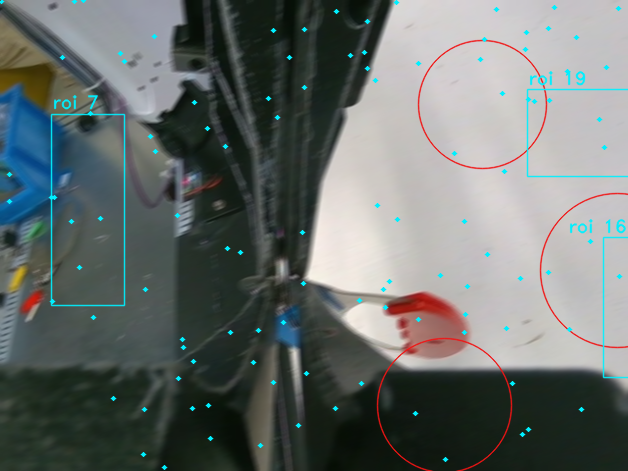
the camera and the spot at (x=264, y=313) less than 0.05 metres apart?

No.

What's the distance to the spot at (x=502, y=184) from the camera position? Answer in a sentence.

Along the camera's viewing axis, the spot at (x=502, y=184) is 0.455 metres out.

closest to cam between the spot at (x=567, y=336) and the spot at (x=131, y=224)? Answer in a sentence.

Looking at the spot at (x=567, y=336) and the spot at (x=131, y=224), the camera sits closer to the spot at (x=567, y=336).

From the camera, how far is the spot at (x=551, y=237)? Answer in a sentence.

Measured from the camera, the spot at (x=551, y=237) is 0.414 metres away.

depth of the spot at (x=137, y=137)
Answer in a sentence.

The depth of the spot at (x=137, y=137) is 0.760 metres.

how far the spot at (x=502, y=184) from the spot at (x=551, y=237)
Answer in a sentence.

Measured point to point, the spot at (x=502, y=184) and the spot at (x=551, y=237) are 0.075 metres apart.

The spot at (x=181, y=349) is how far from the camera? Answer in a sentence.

The spot at (x=181, y=349) is at a depth of 0.522 metres.

